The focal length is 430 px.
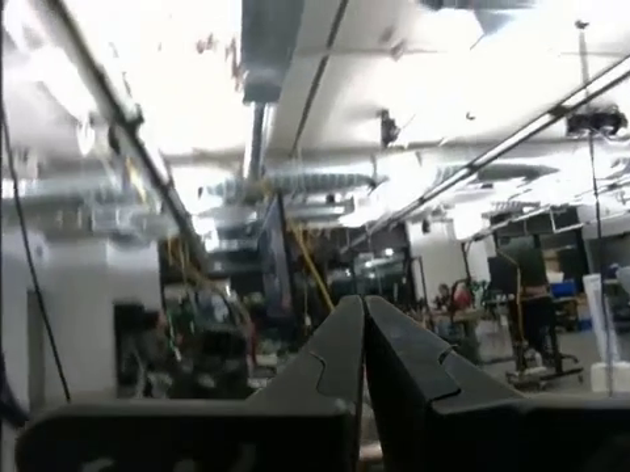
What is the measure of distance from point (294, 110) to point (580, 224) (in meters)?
4.098

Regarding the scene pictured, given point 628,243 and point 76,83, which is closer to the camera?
point 76,83

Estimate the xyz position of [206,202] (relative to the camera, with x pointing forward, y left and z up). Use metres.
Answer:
(4.916, 1.236, 0.382)

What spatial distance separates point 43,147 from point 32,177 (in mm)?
494

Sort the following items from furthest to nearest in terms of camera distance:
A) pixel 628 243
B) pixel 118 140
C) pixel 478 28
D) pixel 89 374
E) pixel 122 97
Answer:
pixel 628 243, pixel 89 374, pixel 118 140, pixel 122 97, pixel 478 28

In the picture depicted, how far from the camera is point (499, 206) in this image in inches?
223.36

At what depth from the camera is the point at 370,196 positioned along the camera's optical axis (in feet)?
17.555

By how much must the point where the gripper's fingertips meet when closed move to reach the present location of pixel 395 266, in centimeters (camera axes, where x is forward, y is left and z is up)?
(550.7, -106.0, -39.1)

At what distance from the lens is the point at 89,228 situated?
4.888 metres

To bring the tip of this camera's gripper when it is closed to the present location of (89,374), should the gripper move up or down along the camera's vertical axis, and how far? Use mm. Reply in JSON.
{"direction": "down", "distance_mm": 1467}

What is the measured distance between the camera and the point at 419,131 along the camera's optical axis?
446.5cm

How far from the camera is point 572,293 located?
5153 millimetres

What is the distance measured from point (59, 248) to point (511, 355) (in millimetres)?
5280

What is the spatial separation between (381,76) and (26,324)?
4.215m

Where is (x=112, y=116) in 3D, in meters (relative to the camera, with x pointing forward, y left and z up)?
(3.555, 1.675, 0.993)

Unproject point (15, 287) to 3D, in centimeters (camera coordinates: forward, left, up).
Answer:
(436.5, 304.3, -52.8)

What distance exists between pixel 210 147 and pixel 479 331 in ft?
12.174

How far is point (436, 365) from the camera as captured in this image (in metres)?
0.068

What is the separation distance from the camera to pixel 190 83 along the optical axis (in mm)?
3383

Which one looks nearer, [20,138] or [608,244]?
[20,138]

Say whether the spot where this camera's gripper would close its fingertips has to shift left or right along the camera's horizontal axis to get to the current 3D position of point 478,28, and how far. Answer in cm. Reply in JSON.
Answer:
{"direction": "right", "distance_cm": 118.2}

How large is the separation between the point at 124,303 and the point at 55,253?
0.922m

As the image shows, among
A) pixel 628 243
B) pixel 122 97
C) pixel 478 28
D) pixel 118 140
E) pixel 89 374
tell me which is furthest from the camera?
pixel 628 243

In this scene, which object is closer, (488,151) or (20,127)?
(20,127)

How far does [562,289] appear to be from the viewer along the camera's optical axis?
5193 mm

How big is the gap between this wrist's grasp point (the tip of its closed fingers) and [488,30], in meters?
3.593

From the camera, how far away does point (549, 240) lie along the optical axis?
5.488 metres
